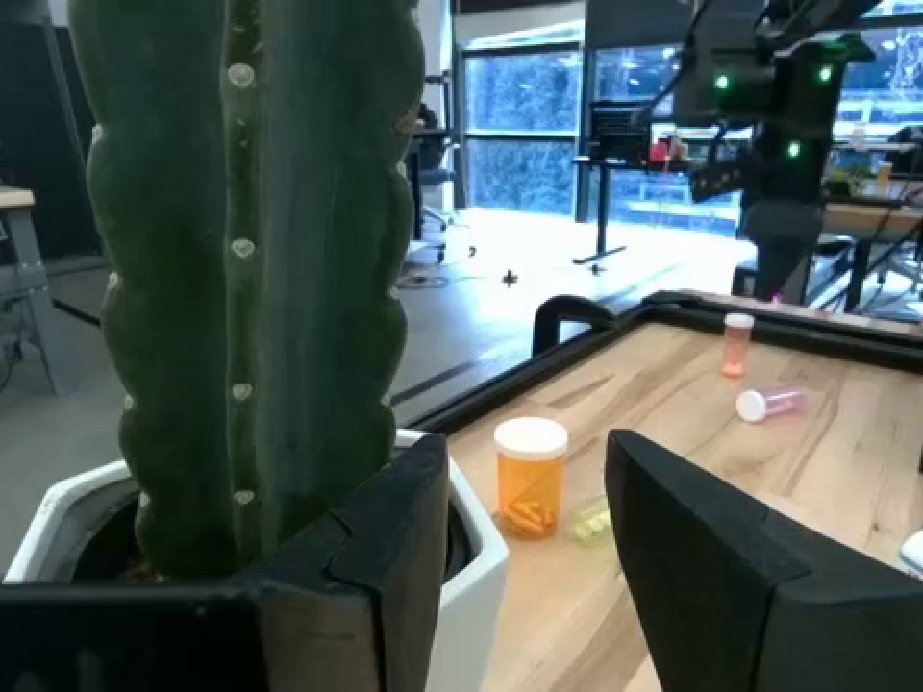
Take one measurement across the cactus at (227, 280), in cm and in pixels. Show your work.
Real size ≈ 6.7 cm
Opposite edges: (106, 293), (402, 262)
Apparent size = √((402 - 106)² + (293 - 262)²) = 298 px
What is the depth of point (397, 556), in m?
0.066
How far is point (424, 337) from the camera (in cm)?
322.3
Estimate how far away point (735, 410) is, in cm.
56.1
